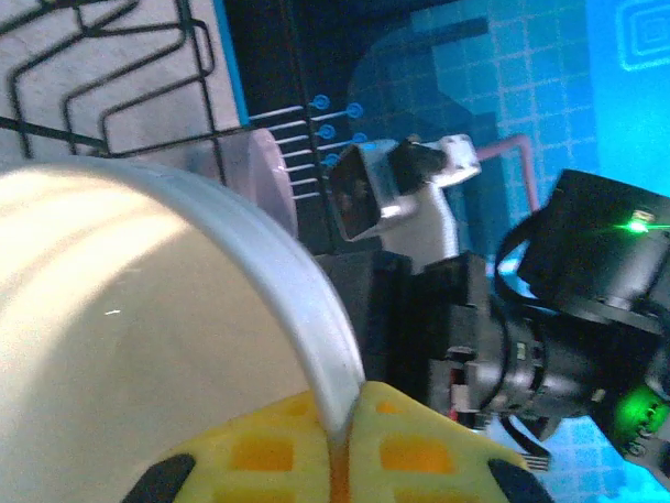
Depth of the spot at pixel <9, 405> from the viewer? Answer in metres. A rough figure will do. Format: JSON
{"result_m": 0.12}
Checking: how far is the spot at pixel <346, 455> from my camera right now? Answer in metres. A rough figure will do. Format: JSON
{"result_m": 0.07}
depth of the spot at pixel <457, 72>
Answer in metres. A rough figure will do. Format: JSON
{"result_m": 0.51}
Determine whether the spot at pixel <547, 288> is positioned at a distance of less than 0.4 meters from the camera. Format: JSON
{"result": true}
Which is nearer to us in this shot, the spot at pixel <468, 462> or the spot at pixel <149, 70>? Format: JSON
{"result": "spot at pixel <468, 462>"}
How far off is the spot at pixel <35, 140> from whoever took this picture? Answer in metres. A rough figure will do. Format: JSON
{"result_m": 0.19}
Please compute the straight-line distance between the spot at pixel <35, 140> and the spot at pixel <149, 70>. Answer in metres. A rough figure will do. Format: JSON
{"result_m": 0.14}
